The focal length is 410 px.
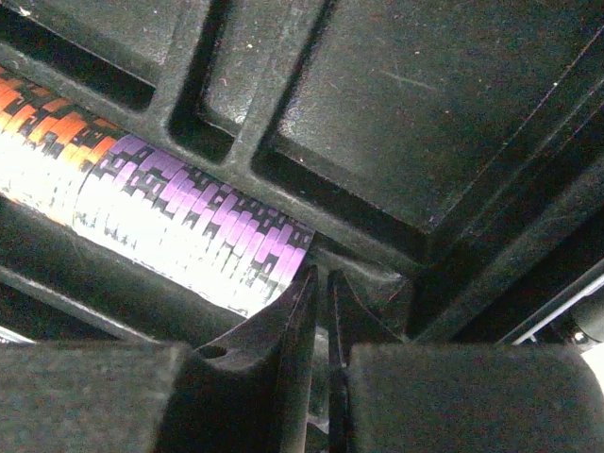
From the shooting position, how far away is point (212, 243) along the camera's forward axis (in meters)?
0.123

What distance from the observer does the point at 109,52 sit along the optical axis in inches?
5.35

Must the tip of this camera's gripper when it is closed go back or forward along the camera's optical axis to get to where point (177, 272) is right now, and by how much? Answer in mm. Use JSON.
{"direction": "back", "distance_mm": 20}

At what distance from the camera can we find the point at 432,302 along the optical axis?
0.434 ft

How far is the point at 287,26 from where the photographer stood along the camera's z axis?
11.0 centimetres

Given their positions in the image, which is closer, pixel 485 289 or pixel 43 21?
pixel 485 289

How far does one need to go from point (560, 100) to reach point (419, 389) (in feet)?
0.338

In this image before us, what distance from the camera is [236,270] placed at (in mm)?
124

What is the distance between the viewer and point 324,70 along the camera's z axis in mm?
120

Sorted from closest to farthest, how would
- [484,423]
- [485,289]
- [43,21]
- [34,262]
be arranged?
[484,423] → [485,289] → [43,21] → [34,262]

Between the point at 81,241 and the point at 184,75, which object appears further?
the point at 81,241

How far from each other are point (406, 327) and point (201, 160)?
89 millimetres

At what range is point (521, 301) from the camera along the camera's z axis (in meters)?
0.107

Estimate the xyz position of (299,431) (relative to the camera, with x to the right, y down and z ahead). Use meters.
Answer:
(0.000, 0.052, 0.104)

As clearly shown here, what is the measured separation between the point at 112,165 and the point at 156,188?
0.014 m

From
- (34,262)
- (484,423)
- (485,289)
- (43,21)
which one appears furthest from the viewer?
(34,262)

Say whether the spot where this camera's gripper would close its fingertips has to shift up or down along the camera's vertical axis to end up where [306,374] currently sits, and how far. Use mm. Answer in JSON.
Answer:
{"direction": "down", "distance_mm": 26}

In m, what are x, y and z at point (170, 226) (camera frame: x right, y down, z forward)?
(-0.038, 0.000, 0.123)

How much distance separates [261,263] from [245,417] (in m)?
0.072

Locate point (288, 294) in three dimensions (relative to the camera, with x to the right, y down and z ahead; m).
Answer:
(-0.004, 0.019, 0.114)

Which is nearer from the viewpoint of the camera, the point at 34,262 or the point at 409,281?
the point at 409,281

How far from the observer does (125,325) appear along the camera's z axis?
18.2cm

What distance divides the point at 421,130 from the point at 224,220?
0.066 meters

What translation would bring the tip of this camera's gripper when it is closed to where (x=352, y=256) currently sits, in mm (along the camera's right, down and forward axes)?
(12, -7, 7)

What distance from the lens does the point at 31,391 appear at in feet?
0.110

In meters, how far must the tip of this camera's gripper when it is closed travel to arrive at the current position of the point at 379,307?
0.032

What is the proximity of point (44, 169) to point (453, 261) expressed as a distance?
12.7 cm
